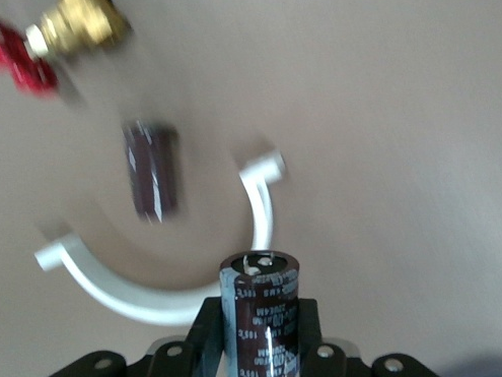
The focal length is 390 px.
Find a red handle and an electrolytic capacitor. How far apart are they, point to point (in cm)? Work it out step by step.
Red handle: at (31, 71), depth ≈ 23.5 cm
Electrolytic capacitor: at (258, 320), depth ≈ 14.0 cm
Offset in the image plane ≈ 18.5 cm
Depth offset = 23.5 − 14.0 = 9.5 cm
Total distance = √(offset in the image plane² + depth offset²) = √(18.5² + 9.5²) = 20.8 cm
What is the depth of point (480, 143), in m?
0.261
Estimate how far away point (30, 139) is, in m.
0.286
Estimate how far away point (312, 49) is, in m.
0.250
